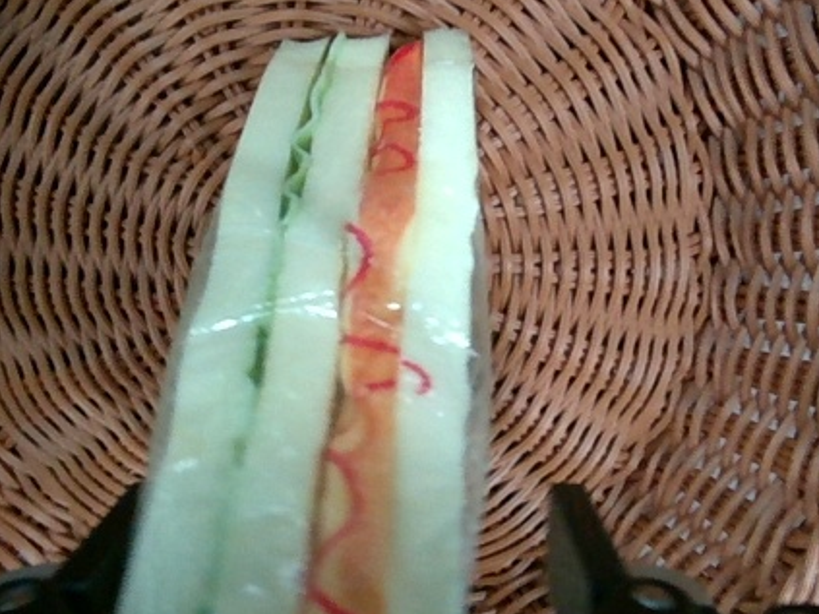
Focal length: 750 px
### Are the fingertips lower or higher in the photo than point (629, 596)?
Higher.

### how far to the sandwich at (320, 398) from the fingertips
About 53 mm.

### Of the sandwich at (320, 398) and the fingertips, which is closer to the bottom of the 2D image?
The fingertips.

